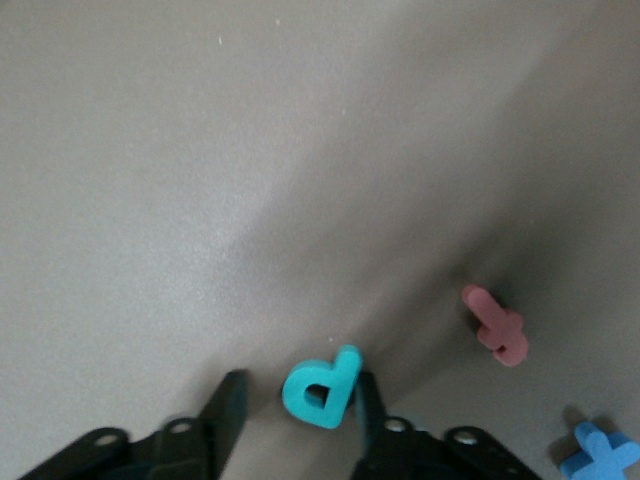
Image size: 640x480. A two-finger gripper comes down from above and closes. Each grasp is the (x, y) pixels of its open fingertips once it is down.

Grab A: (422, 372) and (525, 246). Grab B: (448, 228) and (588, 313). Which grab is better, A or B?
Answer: A

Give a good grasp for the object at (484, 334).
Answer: [[454, 355], [526, 287]]

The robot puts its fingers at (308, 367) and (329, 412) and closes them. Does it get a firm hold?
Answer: No

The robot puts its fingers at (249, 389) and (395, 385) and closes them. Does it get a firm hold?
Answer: Yes

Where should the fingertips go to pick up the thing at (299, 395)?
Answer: [[253, 376], [388, 388]]

